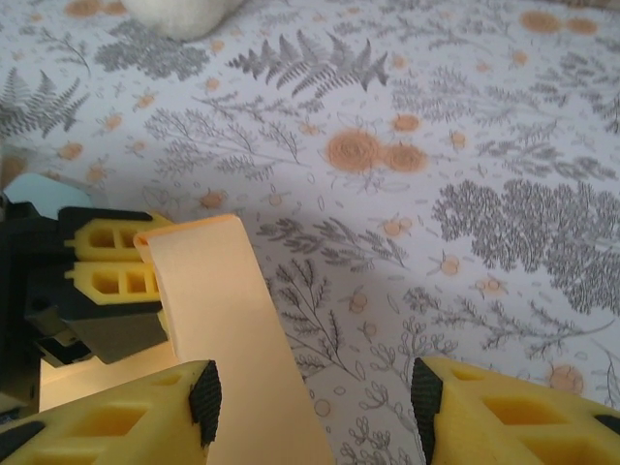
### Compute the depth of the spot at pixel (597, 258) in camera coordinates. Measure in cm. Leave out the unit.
25.9

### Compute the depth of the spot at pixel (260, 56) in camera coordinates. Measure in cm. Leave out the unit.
37.5

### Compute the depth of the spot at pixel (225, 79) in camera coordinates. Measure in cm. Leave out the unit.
35.9

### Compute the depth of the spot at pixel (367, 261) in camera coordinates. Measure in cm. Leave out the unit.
26.2

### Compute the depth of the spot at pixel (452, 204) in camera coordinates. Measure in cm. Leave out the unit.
28.4

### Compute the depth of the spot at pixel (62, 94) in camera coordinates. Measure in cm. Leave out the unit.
35.5

